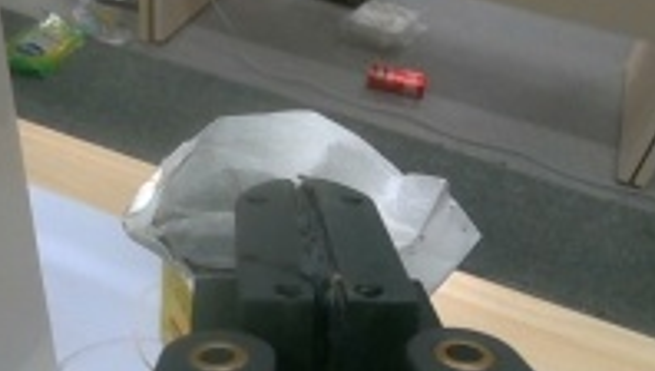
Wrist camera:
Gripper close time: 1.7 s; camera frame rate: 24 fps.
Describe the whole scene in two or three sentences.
A dark gripper with two jaws points away from the camera, with a crumpled whitish-grey item just in front of it above a light wooden surface. Beyond that is a grey floor with a small red cylindrical object, a clear plastic-looking item and a green package lying on it. A thin cable runs across the floor, and there are beige panels towards the back.

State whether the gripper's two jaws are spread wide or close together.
Close together

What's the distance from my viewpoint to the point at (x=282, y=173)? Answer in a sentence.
Its depth is about 0.4 ft.

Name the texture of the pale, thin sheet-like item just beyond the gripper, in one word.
Crumpled

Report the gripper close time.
1.7 s

